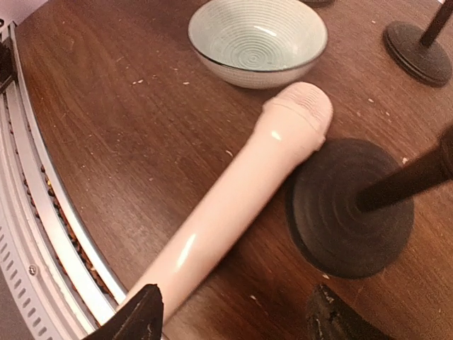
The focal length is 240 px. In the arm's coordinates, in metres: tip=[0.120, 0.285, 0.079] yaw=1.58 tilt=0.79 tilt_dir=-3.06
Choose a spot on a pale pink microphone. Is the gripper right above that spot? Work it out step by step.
Pale pink microphone: pixel (291, 127)
Spot straight below the gripper: (241, 281)
Error right in the image ≈ 0.036 m
Error up in the image ≈ 0.095 m
Image right, in the arm's axes = (cos(yaw), sin(yaw)) = (cos(1.58), sin(1.58)) = (-0.009, 1.000)
Image up, in the arm's axes = (-sin(yaw), cos(yaw)) = (-1.000, -0.009)
Move = error right * image right + error up * image up = 0.036 * (-0.009, 1.000) + 0.095 * (-1.000, -0.009) = (-0.095, 0.035) m
Target = tip + move = (0.120, 0.285) + (-0.095, 0.035) = (0.025, 0.320) m
Distance to move = sqrt((-0.095)^2 + 0.035^2) = 0.101 m
Lined up (within 0.02 m)? 0.101 >= 0.02, so no
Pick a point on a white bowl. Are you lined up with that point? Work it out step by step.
White bowl: pixel (258, 44)
Spot straight below the gripper: (241, 281)
Error right in the image ≈ 0.023 m
Error up in the image ≈ 0.198 m
Image right, in the arm's axes = (cos(yaw), sin(yaw)) = (cos(1.58), sin(1.58)) = (-0.009, 1.000)
Image up, in the arm's axes = (-sin(yaw), cos(yaw)) = (-1.000, -0.009)
Move = error right * image right + error up * image up = 0.023 * (-0.009, 1.000) + 0.198 * (-1.000, -0.009) = (-0.198, 0.021) m
Target = tip + move = (0.120, 0.285) + (-0.198, 0.021) = (-0.078, 0.306) m
Distance to move = sqrt((-0.198)^2 + 0.021^2) = 0.199 m
Lined up (within 0.02 m)? 0.199 >= 0.02, so no
